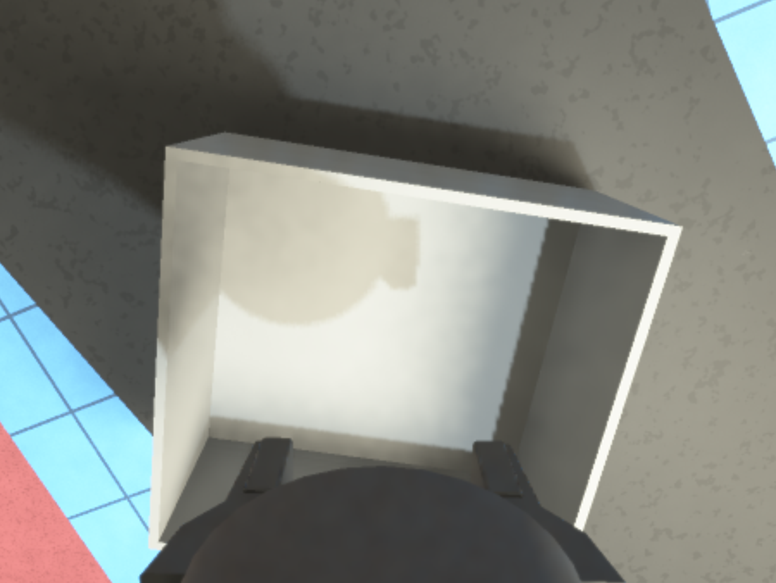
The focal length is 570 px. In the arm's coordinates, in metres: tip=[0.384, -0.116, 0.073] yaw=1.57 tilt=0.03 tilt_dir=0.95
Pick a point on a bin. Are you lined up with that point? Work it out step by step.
Bin: at (390, 319)
Going straight down, the gripper lands at: (378, 327)
Gap right in the picture: about 0.006 m
Gap up in the picture: about 0.004 m
Picture right, in the arm's axes = (cos(yaw), sin(yaw)) = (cos(1.57), sin(1.57)) = (0.001, 1.000)
Picture up, in the arm's axes = (-sin(yaw), cos(yaw)) = (-1.000, 0.001)
Move = gap right * picture right + gap up * picture up = 0.006 * (0.001, 1.000) + 0.004 * (-1.000, 0.001) = (-0.004, 0.006) m
Target = tip + move = (0.384, -0.116) + (-0.004, 0.006) = (0.380, -0.110) m
Distance to move = sqrt((-0.004)^2 + 0.006^2) = 0.007 m
Lined up (within 0.02 m)? 0.007 < 0.02, so yes
